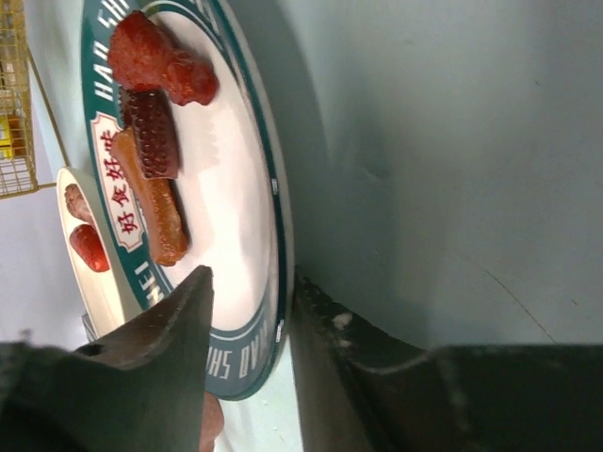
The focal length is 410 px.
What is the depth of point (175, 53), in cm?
14.4
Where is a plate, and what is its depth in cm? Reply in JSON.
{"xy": [231, 179], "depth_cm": 15.6}
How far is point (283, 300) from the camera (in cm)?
11.7
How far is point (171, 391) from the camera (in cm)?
6.8
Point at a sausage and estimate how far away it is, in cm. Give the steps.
Position in the image: (168, 239)
Opposite edges: (124, 129), (176, 260)
Apparent size = √((176 - 124)² + (260 - 129)²) = 141 px
Actual size ≈ 6.7 cm
Depth = focal length · actual size / apparent size = 410 · 6.7 / 141 = 19.5 cm
